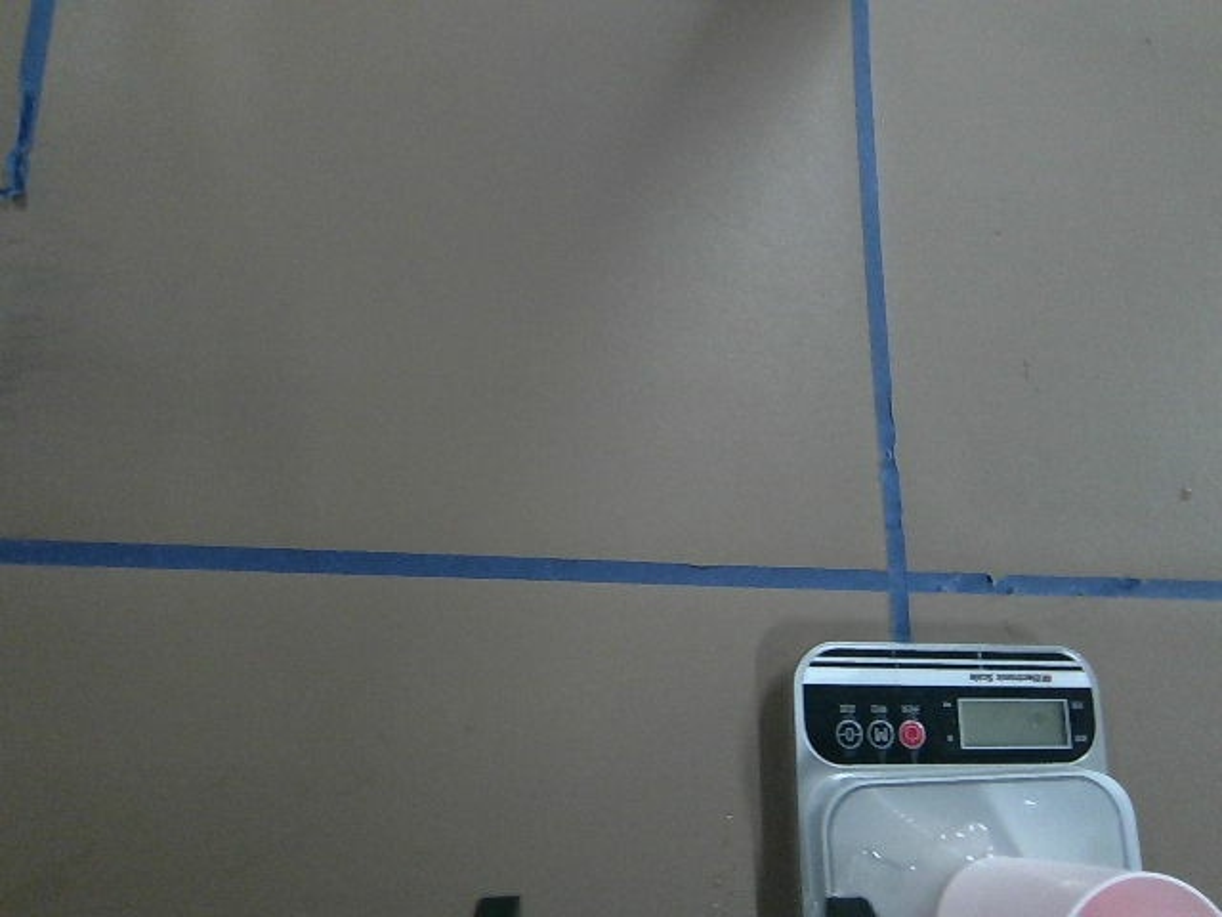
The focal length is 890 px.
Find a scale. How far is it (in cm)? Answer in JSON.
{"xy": [948, 755], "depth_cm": 38.6}
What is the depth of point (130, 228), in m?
0.384
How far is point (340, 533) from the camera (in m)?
0.376
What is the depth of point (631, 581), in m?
0.396
